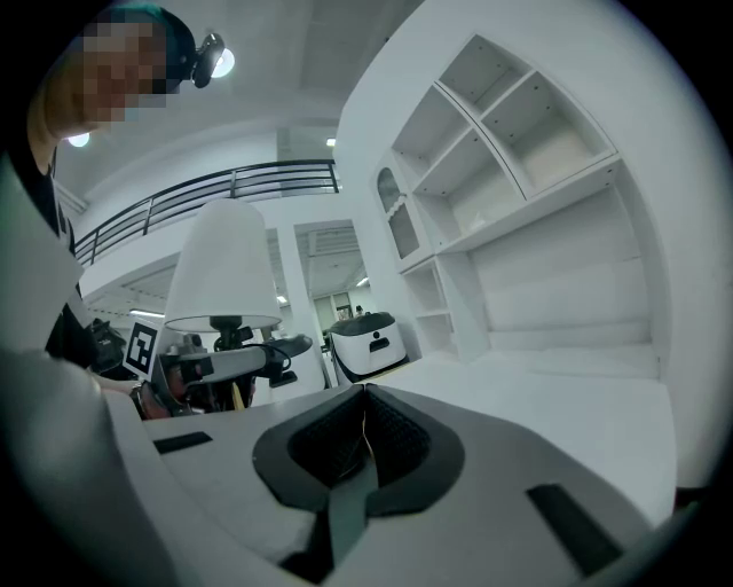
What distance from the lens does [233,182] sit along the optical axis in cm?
192.9

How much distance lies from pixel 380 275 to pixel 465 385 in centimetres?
137.4

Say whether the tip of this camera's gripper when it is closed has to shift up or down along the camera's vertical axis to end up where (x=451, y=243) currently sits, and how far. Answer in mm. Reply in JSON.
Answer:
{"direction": "up", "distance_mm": 253}

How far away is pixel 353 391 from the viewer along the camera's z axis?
99mm

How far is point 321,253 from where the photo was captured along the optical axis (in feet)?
10.69

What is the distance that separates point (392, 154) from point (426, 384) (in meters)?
1.10

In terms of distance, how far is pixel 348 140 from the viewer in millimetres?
1714

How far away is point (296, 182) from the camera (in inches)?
90.23

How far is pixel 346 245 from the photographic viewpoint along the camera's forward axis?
3252 mm

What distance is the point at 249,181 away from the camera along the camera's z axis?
205.9cm

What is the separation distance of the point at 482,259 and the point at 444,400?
64.9cm

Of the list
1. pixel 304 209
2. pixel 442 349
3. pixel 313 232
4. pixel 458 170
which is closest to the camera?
pixel 458 170

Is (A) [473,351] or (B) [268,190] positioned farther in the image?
(B) [268,190]

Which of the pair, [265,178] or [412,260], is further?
[265,178]

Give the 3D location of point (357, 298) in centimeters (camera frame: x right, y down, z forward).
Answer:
(-25.7, 7.6, 472.8)

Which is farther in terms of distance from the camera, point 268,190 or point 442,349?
point 268,190

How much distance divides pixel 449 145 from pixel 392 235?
1.898ft

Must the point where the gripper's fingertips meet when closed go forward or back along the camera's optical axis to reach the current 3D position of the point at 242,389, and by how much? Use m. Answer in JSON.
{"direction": "forward", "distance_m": 0.076}

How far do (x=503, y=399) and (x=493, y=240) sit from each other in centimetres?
64.6

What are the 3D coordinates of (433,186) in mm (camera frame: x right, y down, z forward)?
(308, -511, 701)

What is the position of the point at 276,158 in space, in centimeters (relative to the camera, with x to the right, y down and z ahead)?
(-166.2, -251.5, 247.5)

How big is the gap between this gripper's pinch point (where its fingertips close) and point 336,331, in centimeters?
127.9

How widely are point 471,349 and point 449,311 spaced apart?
0.21 meters

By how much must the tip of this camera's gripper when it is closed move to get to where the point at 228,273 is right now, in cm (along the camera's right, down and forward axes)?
(-15.4, -7.9, 6.3)

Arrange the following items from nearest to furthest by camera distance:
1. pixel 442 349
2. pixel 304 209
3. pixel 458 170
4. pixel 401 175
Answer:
1. pixel 458 170
2. pixel 401 175
3. pixel 442 349
4. pixel 304 209

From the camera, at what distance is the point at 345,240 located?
3022 mm

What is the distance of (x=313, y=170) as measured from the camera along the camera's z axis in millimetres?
2358
